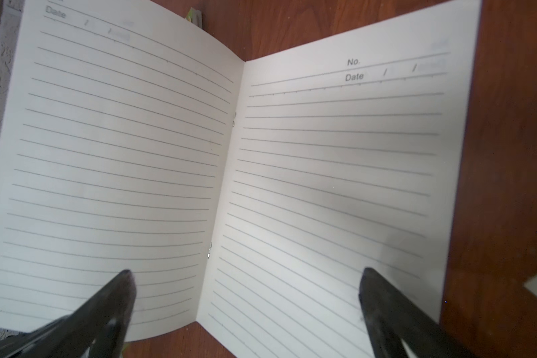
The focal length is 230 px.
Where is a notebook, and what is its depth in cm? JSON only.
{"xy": [220, 174], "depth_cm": 19.1}
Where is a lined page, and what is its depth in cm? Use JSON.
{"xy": [338, 192], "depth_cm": 12.1}
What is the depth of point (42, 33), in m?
0.13
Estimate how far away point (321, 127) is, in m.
0.13
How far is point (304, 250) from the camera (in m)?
0.13
